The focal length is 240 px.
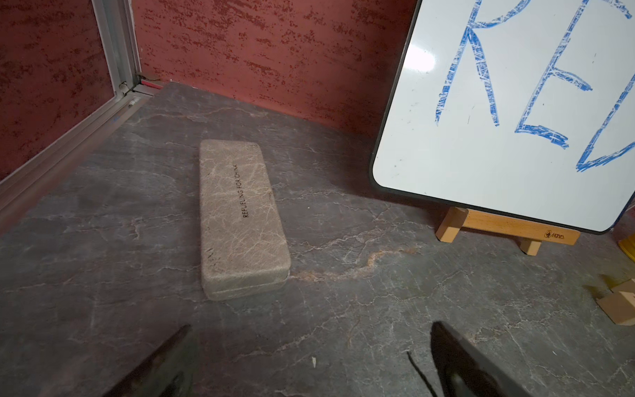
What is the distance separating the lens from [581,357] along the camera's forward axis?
254 millimetres

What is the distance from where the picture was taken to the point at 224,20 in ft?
1.201

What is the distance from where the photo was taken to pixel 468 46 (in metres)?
0.231

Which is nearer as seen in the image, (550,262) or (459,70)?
(459,70)

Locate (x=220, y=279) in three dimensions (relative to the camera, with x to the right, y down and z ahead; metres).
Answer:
(-0.066, 0.052, 0.160)

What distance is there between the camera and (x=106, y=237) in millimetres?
187

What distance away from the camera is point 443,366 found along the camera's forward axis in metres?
0.086

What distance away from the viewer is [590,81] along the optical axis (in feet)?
0.892

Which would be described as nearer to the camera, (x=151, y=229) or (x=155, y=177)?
(x=151, y=229)

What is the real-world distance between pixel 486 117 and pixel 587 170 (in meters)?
0.185

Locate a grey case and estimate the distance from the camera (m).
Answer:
(240,217), 0.197 m

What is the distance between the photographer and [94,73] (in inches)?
13.35

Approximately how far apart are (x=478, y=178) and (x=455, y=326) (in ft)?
0.518

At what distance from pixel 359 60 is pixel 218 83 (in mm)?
252

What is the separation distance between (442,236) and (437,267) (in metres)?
0.048

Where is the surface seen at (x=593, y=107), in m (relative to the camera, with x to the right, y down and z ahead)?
(0.325, -0.101, 0.284)

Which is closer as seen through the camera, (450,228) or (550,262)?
(450,228)

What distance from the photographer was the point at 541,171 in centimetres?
29.9
